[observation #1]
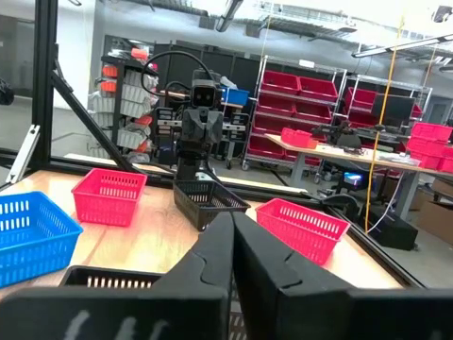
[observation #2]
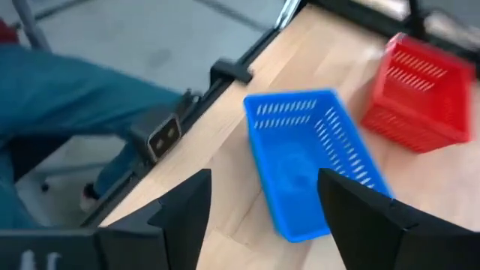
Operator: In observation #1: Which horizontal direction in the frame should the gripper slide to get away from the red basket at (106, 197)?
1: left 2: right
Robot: 2
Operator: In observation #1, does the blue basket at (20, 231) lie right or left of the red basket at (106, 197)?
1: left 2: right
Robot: 1
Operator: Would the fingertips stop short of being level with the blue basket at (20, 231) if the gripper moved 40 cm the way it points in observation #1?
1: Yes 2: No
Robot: 2
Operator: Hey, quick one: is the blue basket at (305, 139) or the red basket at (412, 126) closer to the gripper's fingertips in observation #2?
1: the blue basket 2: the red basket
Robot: 1
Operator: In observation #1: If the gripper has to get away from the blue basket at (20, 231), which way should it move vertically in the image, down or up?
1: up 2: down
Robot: 1
